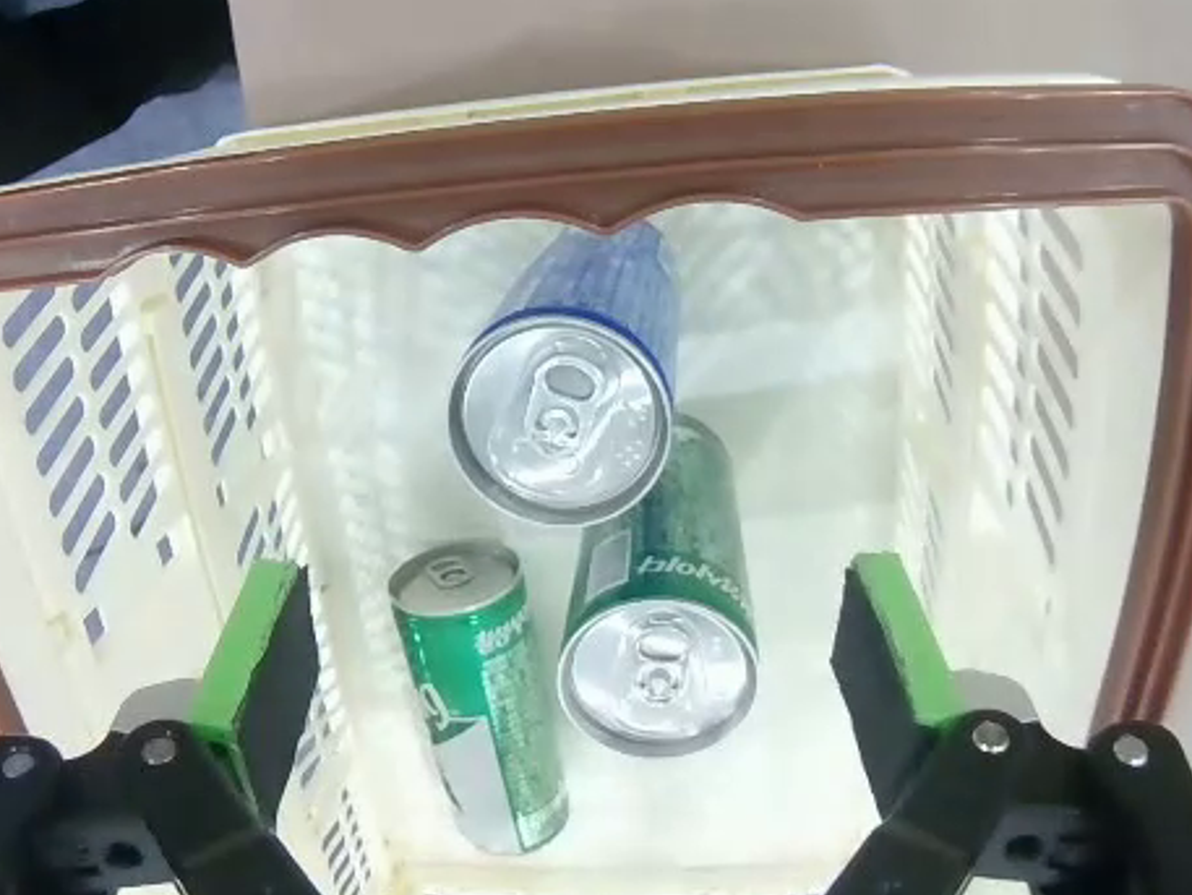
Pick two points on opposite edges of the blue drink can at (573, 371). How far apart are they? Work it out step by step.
Real size ≈ 4.8 cm
Edge pixels: (459, 365), (673, 378)
Size in the image = √((673 - 459)² + (378 - 365)²) = 214 px
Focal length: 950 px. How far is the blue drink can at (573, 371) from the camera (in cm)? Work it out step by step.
Depth = focal length × real size / size in the image = 950 × 4.8 / 214 = 21.3 cm
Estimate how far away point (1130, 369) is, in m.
0.134
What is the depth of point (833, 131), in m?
0.116
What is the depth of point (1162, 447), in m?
0.121
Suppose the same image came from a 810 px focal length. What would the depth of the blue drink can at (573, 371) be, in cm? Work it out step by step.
Depth = focal length × real size / size in the image = 810 × 4.8 / 214 = 18.2 cm
